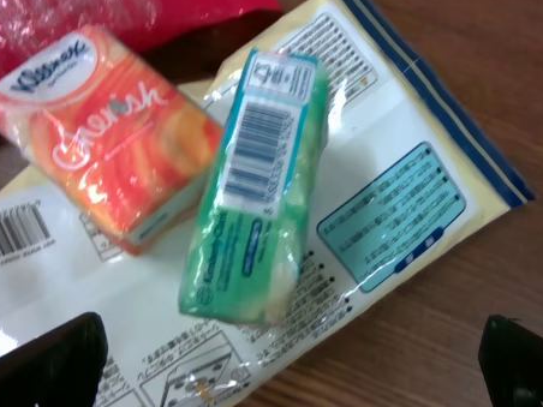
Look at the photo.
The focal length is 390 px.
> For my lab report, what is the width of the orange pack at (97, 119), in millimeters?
Approx. 51 mm
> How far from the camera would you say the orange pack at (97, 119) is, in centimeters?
Approx. 12.9 cm
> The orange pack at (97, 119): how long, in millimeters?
Approx. 78 mm
